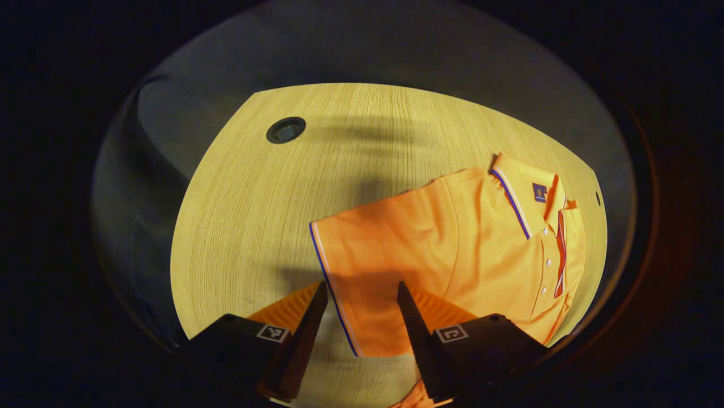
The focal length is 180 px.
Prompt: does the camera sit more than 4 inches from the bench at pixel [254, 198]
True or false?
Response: true

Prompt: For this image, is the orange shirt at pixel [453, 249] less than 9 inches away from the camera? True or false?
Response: true

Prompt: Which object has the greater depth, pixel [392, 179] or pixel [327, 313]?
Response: pixel [392, 179]

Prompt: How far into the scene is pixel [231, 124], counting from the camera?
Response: ~9.0 inches

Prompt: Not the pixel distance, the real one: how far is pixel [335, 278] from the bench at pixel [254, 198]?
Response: ~5.2 inches

